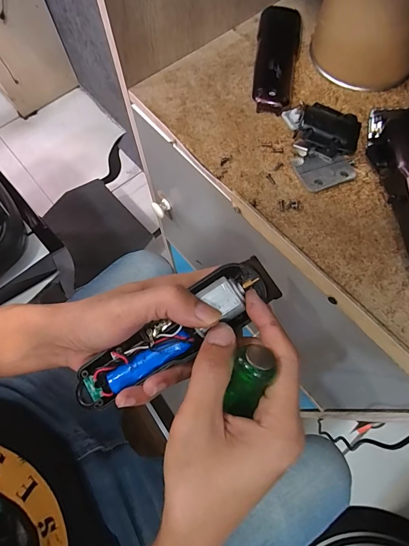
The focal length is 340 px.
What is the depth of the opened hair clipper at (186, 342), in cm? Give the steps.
Edges: (79, 402), (267, 273)
Physical span ≈ 16.7 cm
Span in the image = sqrt((267 - 79)^2 + (402 - 273)^2) = 228 px
Depth = focal length * physical span / span in the image = 340 * 16.7 / 228 = 24.9 cm
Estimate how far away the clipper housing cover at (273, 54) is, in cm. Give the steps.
Edges: (283, 7), (269, 112)
Physical span ≈ 10.4 cm
Span in the image = sqrt((283 - 269)^2 + (112 - 7)^2) = 106 px
Depth = focal length * physical span / span in the image = 340 * 10.4 / 106 = 33.4 cm
